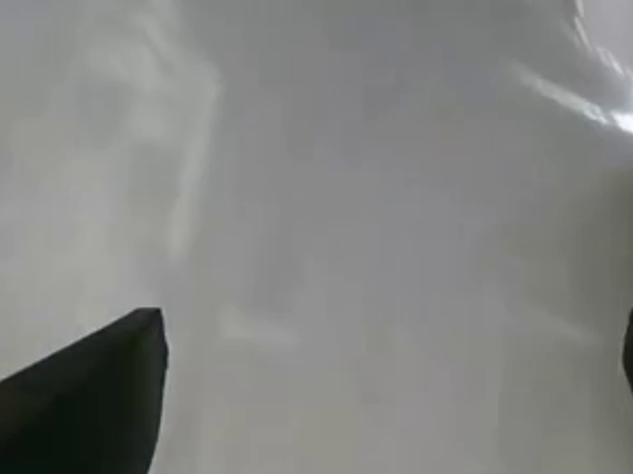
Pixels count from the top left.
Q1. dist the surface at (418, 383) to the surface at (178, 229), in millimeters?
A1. 97 mm

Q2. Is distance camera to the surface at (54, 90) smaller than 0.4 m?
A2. Yep

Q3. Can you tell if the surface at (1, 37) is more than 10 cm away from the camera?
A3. Yep

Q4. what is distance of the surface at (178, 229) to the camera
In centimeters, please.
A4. 20.4 cm

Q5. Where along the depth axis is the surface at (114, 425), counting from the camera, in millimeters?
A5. 89 mm

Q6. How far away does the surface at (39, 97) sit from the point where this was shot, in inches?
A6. 7.5 in

